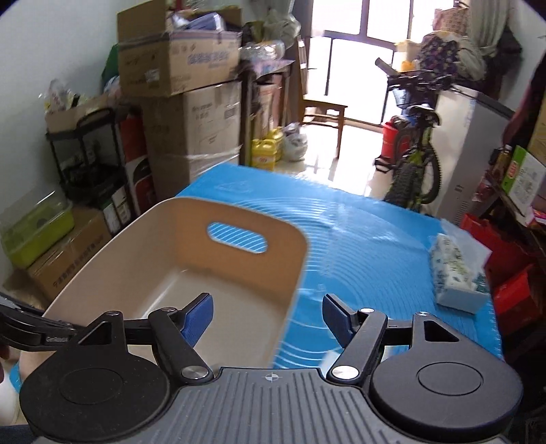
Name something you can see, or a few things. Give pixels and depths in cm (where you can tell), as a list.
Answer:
- bicycle [414, 161]
- bin [137, 270]: 29.4 cm
- tissue pack [455, 273]: 32.5 cm

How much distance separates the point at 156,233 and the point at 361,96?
10.249 ft

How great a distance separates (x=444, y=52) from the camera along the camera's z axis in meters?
1.159

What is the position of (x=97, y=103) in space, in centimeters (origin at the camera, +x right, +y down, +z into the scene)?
(-67.4, -52.6, 70.8)

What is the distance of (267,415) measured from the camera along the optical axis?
0.044 m

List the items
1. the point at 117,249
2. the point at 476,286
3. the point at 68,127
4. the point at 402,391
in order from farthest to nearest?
the point at 68,127 → the point at 476,286 → the point at 117,249 → the point at 402,391

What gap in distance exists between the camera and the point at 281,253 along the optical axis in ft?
1.004

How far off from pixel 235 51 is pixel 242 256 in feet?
3.405

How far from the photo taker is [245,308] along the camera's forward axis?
1.086ft

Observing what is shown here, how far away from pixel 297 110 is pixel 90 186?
5.184 ft

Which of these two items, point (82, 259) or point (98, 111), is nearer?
point (98, 111)

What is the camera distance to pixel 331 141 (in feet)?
7.213

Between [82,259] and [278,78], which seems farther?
[278,78]

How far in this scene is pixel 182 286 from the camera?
13.83 inches

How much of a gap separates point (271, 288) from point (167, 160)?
87.0cm

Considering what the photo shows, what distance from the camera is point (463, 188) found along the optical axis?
1.132 meters

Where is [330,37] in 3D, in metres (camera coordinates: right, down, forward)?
(0.662, -2.317, 2.186)

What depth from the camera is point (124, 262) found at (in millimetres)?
270
